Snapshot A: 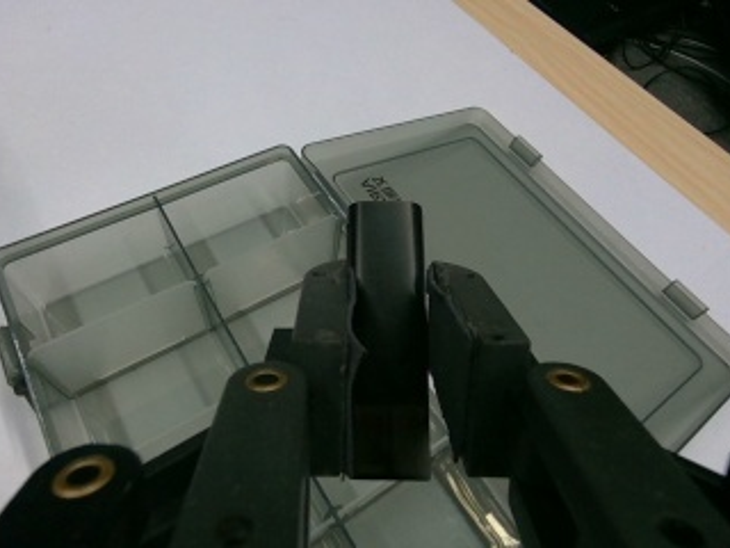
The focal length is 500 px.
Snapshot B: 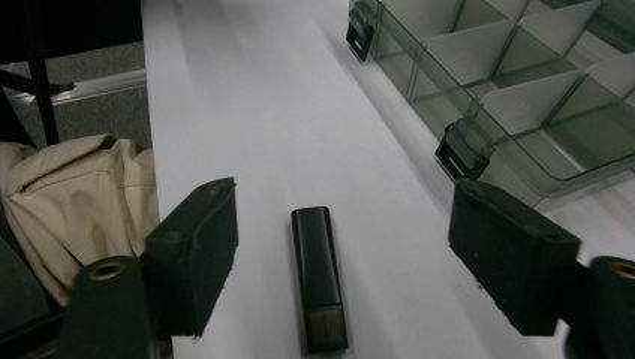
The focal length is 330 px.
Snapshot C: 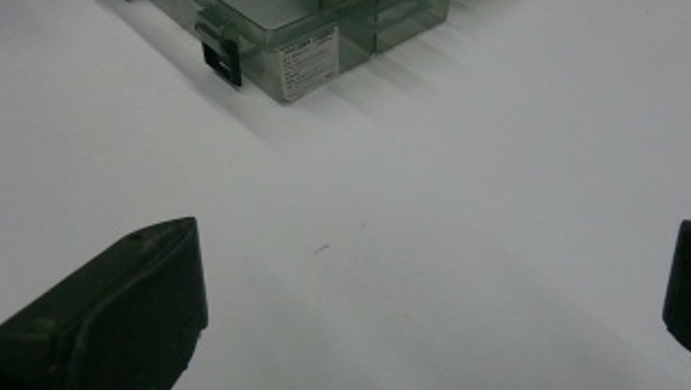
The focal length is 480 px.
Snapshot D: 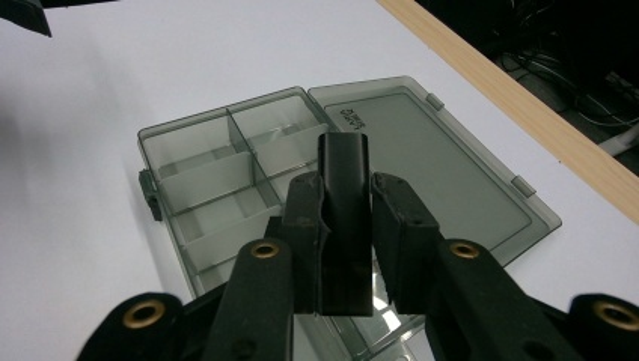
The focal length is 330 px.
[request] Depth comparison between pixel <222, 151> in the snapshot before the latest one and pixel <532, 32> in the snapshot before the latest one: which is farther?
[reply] Pixel <532, 32> in the snapshot before the latest one
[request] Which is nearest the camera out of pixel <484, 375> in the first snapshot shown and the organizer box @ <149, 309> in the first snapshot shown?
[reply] Pixel <484, 375> in the first snapshot shown
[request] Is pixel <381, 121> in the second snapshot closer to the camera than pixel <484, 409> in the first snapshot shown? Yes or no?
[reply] No
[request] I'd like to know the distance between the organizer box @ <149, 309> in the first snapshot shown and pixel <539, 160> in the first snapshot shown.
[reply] 22.8 cm
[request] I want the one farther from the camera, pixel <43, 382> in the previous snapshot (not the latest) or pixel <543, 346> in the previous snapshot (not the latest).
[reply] Pixel <543, 346> in the previous snapshot (not the latest)
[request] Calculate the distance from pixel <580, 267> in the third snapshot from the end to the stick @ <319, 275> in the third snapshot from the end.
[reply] 9.1 cm
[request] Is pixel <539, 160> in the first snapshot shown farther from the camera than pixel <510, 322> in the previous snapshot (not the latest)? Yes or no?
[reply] Yes
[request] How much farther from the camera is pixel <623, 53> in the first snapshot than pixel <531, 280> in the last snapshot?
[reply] 130.0 cm
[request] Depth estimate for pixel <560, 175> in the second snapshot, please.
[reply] 17.3 cm
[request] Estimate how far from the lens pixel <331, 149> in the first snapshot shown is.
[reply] 28.4 cm
